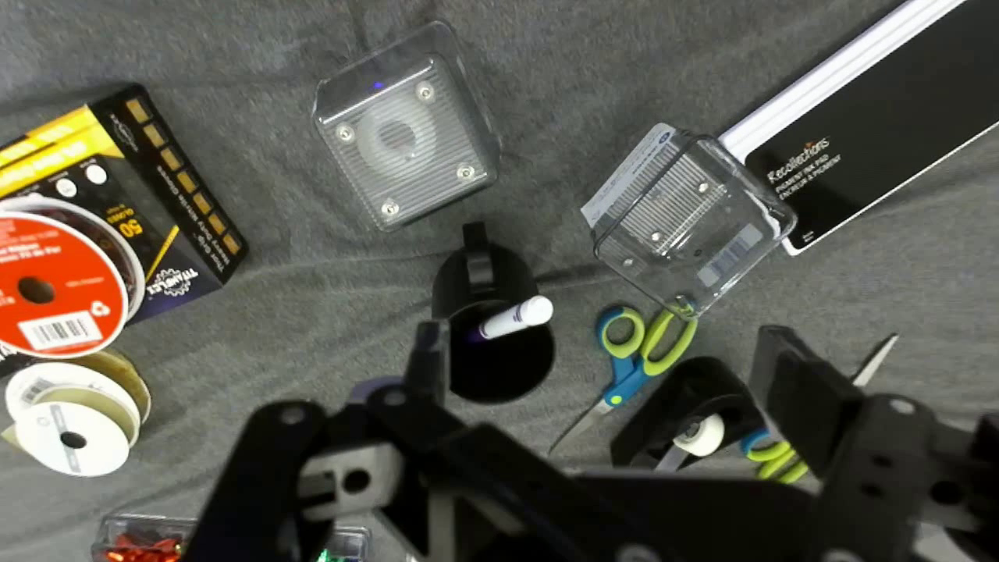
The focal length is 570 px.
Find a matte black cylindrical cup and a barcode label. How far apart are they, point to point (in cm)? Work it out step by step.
Matte black cylindrical cup: at (484, 283), depth ≈ 37.7 cm
Barcode label: at (740, 244), depth ≈ 40.0 cm
Gap across the image ≈ 18.0 cm
Depth gap = 40.0 − 37.7 = 2.3 cm
Distance = √(gap across the image² + depth gap²) = √(18.0² + 2.3²) = 18.1 cm
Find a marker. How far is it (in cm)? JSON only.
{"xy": [528, 314], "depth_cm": 34.2}
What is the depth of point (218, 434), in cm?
53.2
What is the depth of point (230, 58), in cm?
37.4
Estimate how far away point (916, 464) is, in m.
0.091
